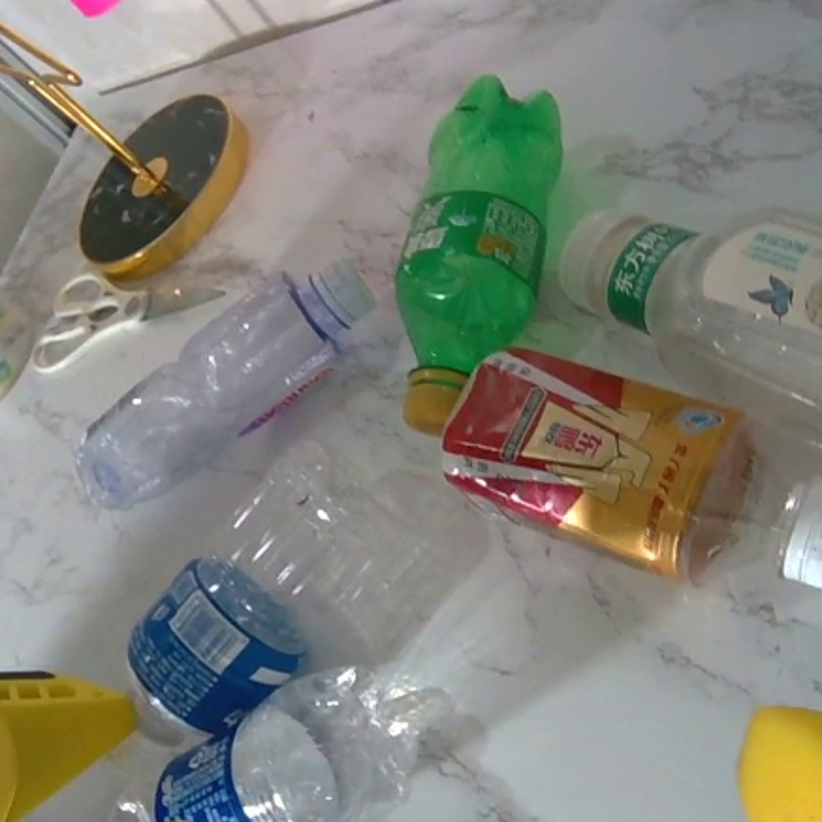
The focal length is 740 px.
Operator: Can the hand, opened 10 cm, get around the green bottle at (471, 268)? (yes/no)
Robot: Yes.
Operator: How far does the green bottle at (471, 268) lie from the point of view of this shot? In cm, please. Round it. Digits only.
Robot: 30
